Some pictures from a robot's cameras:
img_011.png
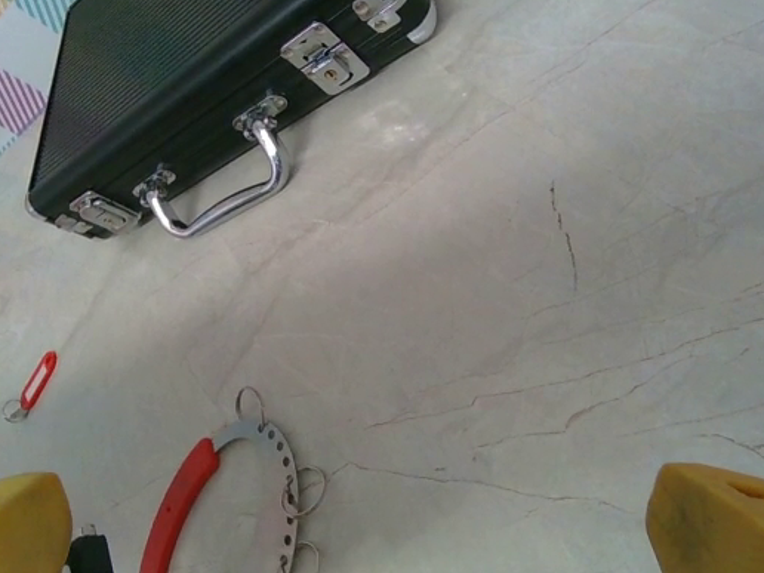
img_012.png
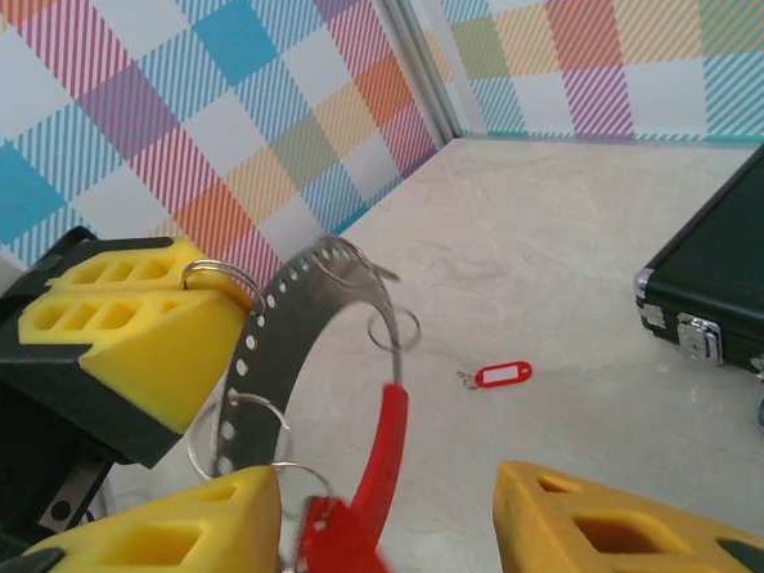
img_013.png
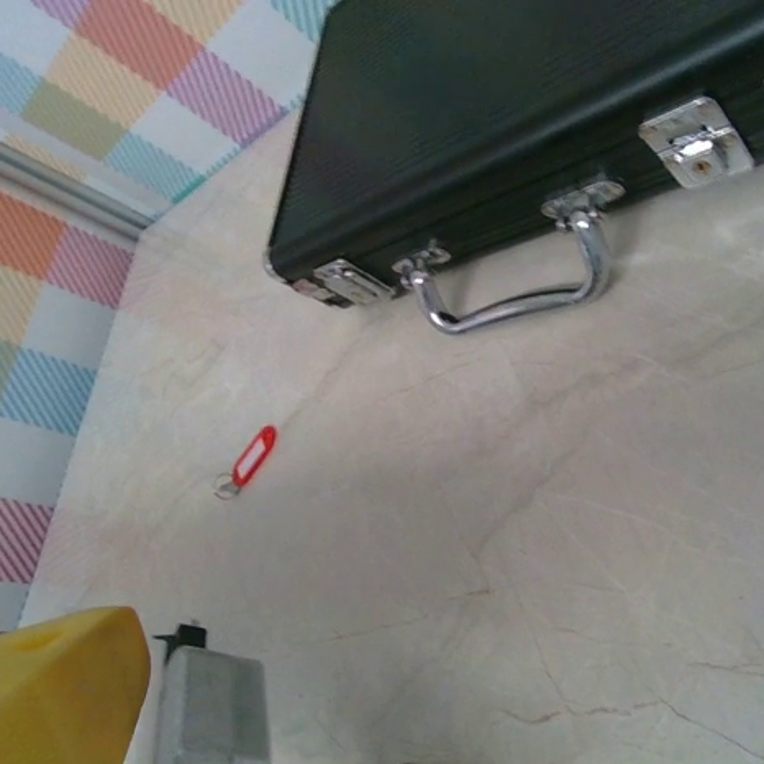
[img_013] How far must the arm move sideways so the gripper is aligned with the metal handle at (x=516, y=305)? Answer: 2.5 cm to the right.
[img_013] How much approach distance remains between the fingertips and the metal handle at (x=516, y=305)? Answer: ~21.8 cm.
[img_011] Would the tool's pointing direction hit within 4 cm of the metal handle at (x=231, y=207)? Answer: No.
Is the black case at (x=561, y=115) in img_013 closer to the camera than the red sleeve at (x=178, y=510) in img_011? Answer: Yes.
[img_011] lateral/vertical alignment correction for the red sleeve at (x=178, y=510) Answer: 8.7 cm to the left, 15.9 cm down.
